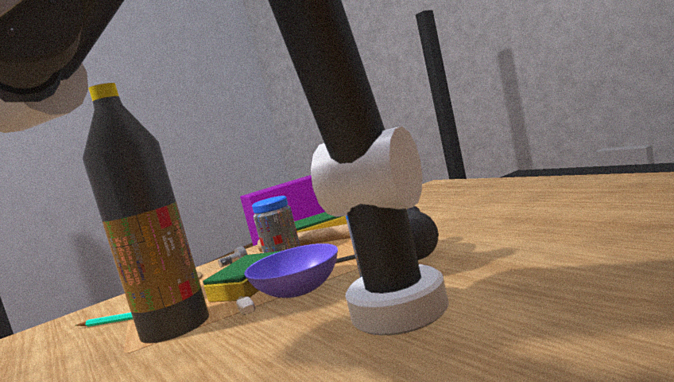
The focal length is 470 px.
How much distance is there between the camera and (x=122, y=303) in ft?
2.55

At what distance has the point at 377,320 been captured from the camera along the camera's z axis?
0.45 meters

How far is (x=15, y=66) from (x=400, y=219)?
32.3cm

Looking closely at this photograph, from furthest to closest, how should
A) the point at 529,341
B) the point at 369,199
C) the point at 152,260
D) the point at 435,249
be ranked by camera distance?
the point at 435,249, the point at 152,260, the point at 369,199, the point at 529,341

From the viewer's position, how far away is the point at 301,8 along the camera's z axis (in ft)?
1.26

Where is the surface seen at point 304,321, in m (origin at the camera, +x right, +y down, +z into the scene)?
(-0.037, 0.145, 0.530)

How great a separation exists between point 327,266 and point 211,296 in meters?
0.19

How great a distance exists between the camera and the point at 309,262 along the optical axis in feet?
2.24

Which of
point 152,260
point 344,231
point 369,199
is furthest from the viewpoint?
point 344,231

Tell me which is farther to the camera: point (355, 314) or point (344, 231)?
point (344, 231)

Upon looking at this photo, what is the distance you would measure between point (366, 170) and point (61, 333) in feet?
1.82

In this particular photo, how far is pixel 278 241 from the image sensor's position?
785 millimetres

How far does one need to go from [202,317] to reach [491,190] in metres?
0.62

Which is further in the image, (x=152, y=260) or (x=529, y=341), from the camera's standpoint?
(x=152, y=260)

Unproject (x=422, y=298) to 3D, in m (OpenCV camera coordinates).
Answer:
(0.079, 0.100, 0.441)

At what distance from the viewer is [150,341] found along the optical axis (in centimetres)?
57.2

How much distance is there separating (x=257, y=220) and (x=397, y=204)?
40.3cm

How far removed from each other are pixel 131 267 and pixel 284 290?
0.593 feet

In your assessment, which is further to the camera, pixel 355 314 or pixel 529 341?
pixel 355 314

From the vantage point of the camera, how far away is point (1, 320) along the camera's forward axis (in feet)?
6.13

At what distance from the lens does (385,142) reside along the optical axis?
42.5cm

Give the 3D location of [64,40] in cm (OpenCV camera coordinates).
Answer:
(-17.7, -9.8, 30.8)

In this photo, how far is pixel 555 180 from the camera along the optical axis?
0.91 meters
